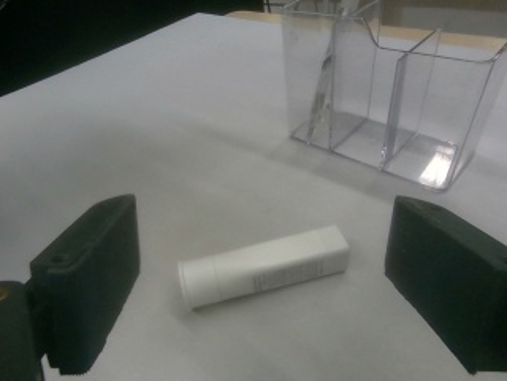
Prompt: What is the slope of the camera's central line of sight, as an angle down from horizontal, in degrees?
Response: roughly 42 degrees

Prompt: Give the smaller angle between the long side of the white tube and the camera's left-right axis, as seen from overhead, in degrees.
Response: roughly 16 degrees

